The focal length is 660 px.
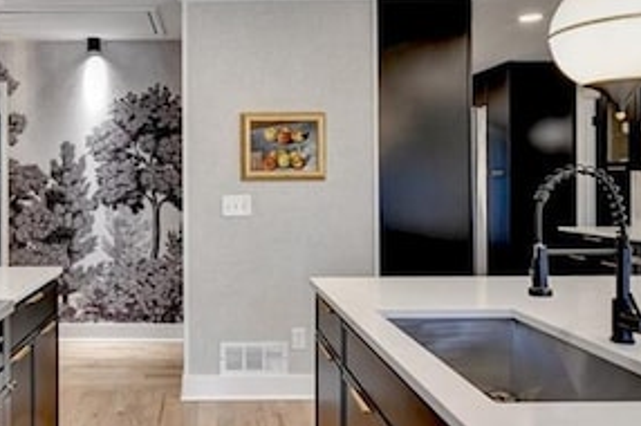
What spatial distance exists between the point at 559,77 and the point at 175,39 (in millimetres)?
4262

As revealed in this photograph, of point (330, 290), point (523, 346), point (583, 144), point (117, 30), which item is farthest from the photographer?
point (583, 144)

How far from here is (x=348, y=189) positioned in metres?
4.24

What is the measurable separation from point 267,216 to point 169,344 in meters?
1.82

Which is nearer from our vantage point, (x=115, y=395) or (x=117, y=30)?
(x=115, y=395)

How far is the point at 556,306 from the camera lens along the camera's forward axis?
2.23 metres

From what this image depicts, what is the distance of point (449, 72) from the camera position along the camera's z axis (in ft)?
14.6

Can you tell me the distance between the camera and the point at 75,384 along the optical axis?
4274 millimetres

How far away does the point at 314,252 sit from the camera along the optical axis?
4223 millimetres

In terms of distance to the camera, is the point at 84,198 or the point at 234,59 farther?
the point at 84,198

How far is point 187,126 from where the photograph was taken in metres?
4.00

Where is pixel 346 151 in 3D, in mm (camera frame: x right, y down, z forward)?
(135, -396, 4216)

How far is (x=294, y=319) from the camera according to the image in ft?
13.9

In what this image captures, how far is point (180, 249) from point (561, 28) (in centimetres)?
383

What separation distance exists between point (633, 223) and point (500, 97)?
2.07 meters

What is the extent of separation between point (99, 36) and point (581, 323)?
4.28 m

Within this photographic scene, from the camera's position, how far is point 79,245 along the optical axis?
17.1ft

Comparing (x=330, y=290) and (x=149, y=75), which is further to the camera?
(x=149, y=75)

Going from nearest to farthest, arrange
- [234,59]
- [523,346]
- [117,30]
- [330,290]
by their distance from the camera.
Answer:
1. [523,346]
2. [330,290]
3. [234,59]
4. [117,30]

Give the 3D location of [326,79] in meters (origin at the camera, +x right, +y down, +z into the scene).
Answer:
(0.01, -0.84, 4.16)

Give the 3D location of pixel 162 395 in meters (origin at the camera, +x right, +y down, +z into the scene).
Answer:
(-1.01, 1.14, 4.15)

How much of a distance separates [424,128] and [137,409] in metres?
2.51

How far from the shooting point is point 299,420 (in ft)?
12.6
